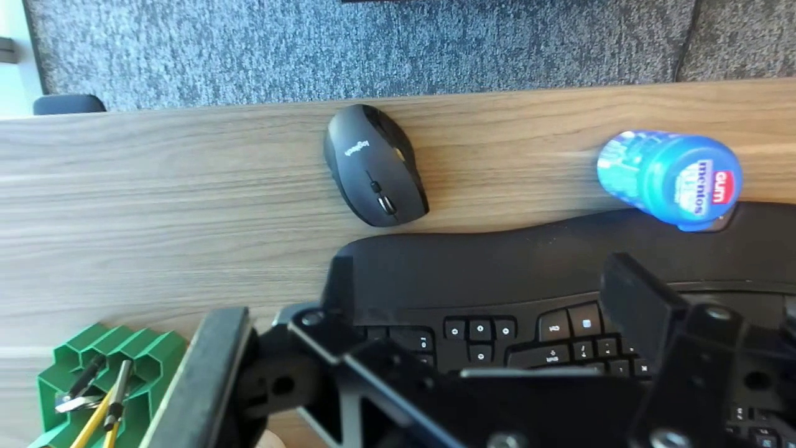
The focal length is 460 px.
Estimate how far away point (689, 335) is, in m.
0.100
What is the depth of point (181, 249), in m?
0.419
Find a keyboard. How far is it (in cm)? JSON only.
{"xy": [479, 299], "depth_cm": 37.7}
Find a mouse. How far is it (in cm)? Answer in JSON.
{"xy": [369, 151], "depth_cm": 34.9}
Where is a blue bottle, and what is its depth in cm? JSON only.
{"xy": [673, 173], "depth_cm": 27.6}
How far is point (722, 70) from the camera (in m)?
1.021
